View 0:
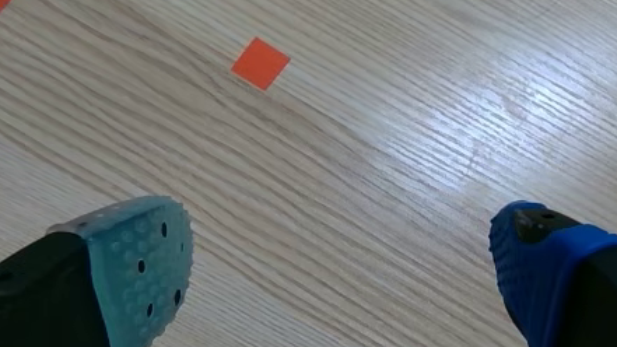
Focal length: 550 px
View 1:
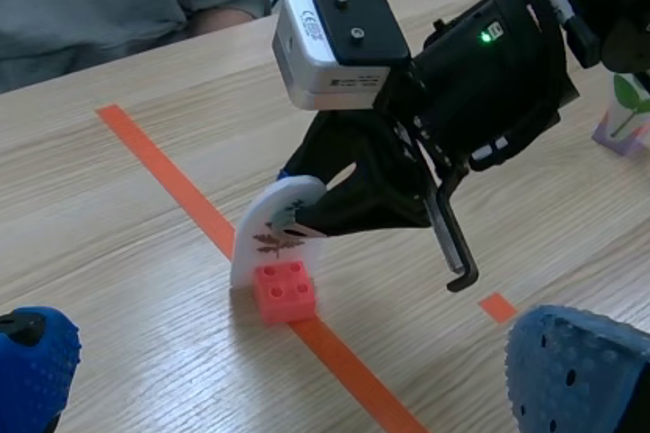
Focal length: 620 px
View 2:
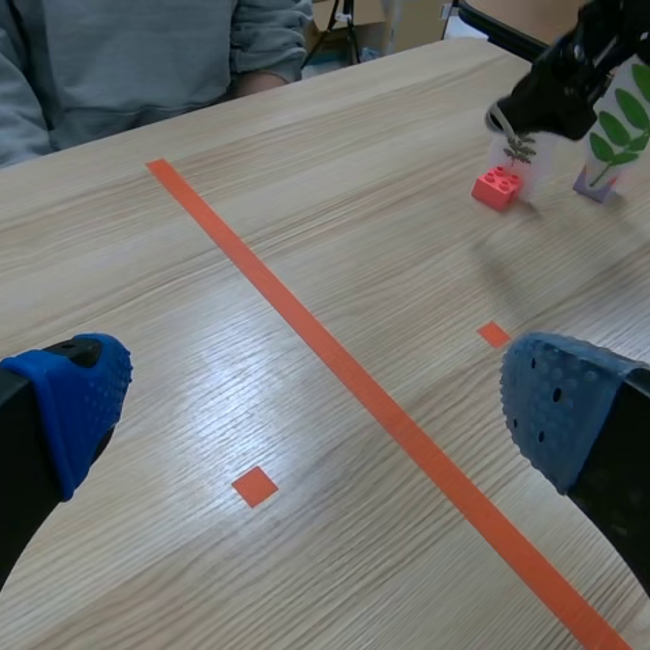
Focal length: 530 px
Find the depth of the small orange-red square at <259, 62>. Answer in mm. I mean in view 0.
256 mm.
